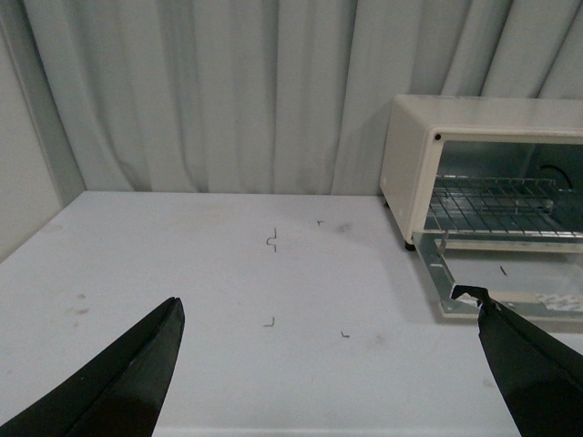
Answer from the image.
Measured in 3D, the distance from pixel <87, 159> to pixel <277, 72> is 0.390 metres.
Measured in 3D, the distance from pixel <286, 134> to pixel <85, 339> is 0.436 metres.
Measured in 3D, the distance from pixel <473, 66> to pixel <350, 258> is 0.370 metres.
From where the picture was taken, pixel <429, 67> is about 0.587 metres away.
Along the camera's viewing axis, pixel <350, 258> is 0.561 metres out.
Pixel <85, 339> appears at a camera distance of 0.420 metres.
The camera is separated from pixel <473, 66> by 0.584 metres.
The depth at pixel <277, 72> is 0.591 metres.
